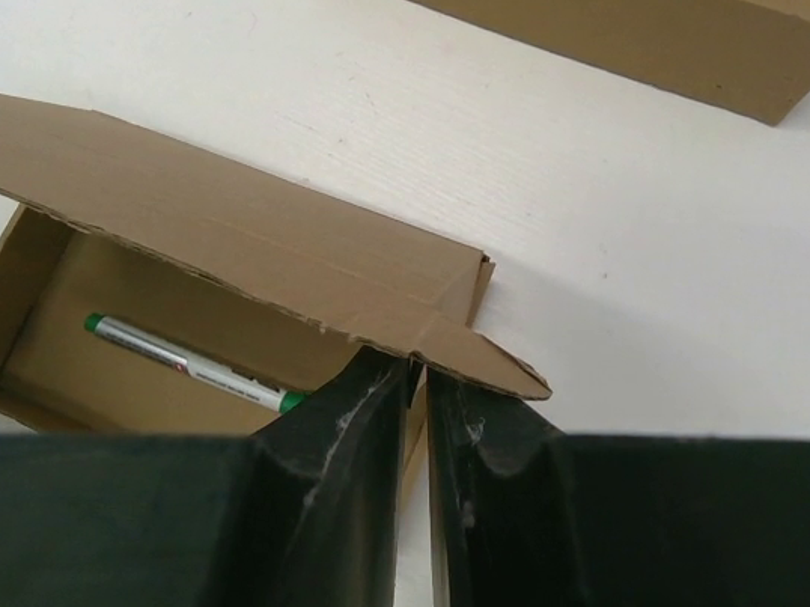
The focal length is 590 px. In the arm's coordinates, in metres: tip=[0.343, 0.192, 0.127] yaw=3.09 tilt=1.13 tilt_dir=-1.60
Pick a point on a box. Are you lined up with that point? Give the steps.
Box: pixel (724, 9)
Where the gripper would land if lowered straight down: (433, 378)
Offset right in the picture: about 0.123 m
Offset up in the picture: about 0.146 m
Picture right, in the arm's axes = (cos(yaw), sin(yaw)) = (cos(3.09), sin(3.09)) = (-0.999, 0.052)
Picture up, in the arm's axes = (-sin(yaw), cos(yaw)) = (-0.052, -0.999)
Move = offset right * picture right + offset up * picture up = 0.123 * (-0.999, 0.052) + 0.146 * (-0.052, -0.999) = (-0.130, -0.139) m
New position = tip + move = (0.343, 0.192) + (-0.130, -0.139) = (0.213, 0.053) m
Length of the move = sqrt((-0.130)^2 + (-0.139)^2) = 0.190 m
Lined up (within 0.02 m)? 0.190 >= 0.02, so no
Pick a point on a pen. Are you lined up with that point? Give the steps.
Pen: pixel (113, 330)
Where the gripper would land if lowered straight down: (433, 378)
Offset right in the picture: about -0.147 m
Offset up in the picture: about 0.021 m
Picture right, in the arm's axes = (cos(yaw), sin(yaw)) = (cos(3.09), sin(3.09)) = (-0.999, 0.052)
Picture up, in the arm's axes = (-sin(yaw), cos(yaw)) = (-0.052, -0.999)
Move = offset right * picture right + offset up * picture up = -0.147 * (-0.999, 0.052) + 0.021 * (-0.052, -0.999) = (0.146, -0.029) m
New position = tip + move = (0.343, 0.192) + (0.146, -0.029) = (0.489, 0.163) m
Length of the move = sqrt(0.146^2 + (-0.029)^2) = 0.149 m
Lined up (within 0.02 m)? 0.149 >= 0.02, so no
